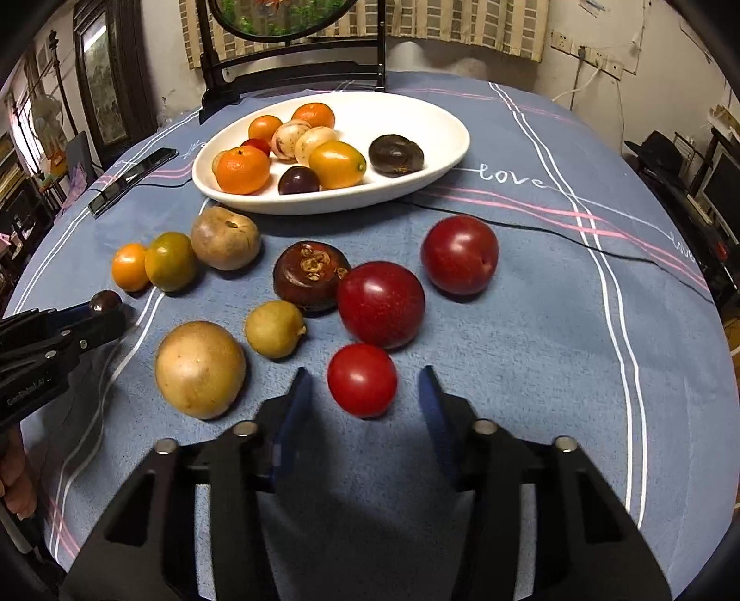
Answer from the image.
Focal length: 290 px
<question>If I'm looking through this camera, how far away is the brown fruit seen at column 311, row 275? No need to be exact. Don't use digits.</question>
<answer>one hundred thirty-eight millimetres</answer>
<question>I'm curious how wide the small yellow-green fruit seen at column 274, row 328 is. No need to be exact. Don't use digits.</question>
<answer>twenty-six millimetres</answer>
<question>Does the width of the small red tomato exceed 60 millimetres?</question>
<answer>no</answer>
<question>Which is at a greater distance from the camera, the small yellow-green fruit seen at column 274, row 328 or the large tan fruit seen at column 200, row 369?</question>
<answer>the small yellow-green fruit</answer>
